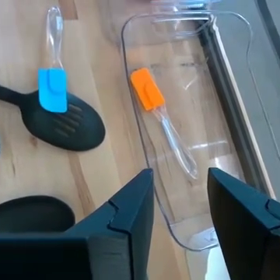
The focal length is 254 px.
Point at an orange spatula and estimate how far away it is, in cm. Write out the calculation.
Pixel: (147, 89)
Edge pixels: (137, 70), (191, 177)
Span in pixels = √((191 − 137)² + (177 − 70)²) = 120 px
True span ≈ 17.3 cm
Distance = focal length × true span / span in pixels = 254 × 17.3 / 120 = 36.6 cm
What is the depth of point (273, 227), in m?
0.061
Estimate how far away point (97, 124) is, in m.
0.332
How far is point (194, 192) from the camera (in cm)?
35.9
